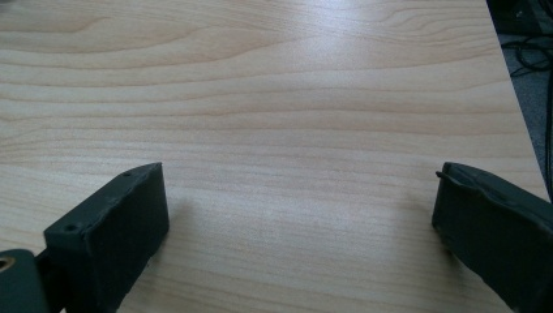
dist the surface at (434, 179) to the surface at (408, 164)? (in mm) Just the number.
10
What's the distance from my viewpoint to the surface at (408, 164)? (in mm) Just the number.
108
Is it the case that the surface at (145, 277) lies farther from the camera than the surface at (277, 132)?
No.
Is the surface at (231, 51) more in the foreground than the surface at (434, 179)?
No.
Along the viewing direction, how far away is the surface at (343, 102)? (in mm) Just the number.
122
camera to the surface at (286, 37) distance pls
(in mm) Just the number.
140
